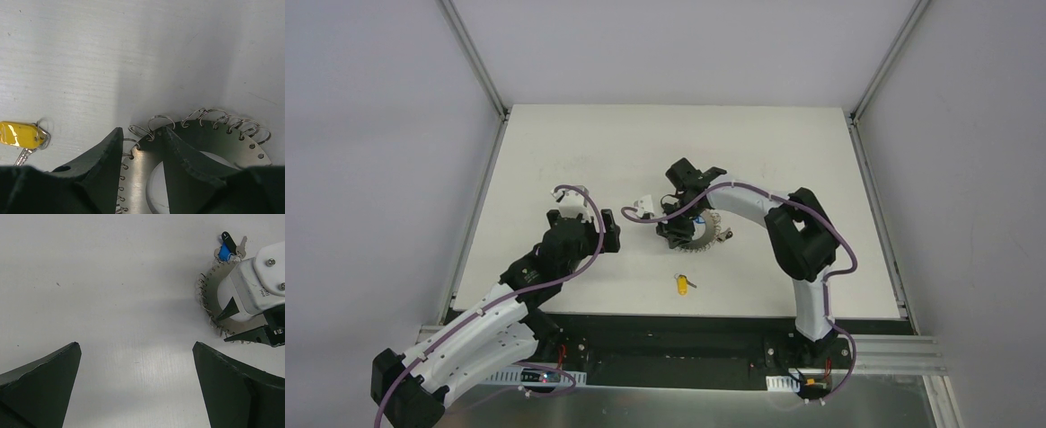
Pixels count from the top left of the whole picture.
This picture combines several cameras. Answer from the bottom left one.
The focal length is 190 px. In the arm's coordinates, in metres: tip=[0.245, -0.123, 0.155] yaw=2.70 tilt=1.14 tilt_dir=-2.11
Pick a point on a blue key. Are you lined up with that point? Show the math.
Blue key: pixel (225, 252)
Where the gripper would land if it went straight down: (118, 359)
Gap right in the image ≈ 0.189 m
Gap up in the image ≈ 0.195 m
Image right, in the arm's axes = (cos(yaw), sin(yaw)) = (cos(2.70), sin(2.70)) = (-0.904, 0.427)
Image up, in the arm's axes = (-sin(yaw), cos(yaw)) = (-0.427, -0.904)
Move = gap right · image right + gap up · image up = 0.189 · (-0.904, 0.427) + 0.195 · (-0.427, -0.904) = (-0.254, -0.096) m
New position = tip + move = (0.245, -0.123) + (-0.254, -0.096) = (-0.009, -0.219) m
Length of the move = √((-0.254)² + (-0.096)²) = 0.272 m
Lined up (within 0.02 m)? 0.272 ≥ 0.02, so no
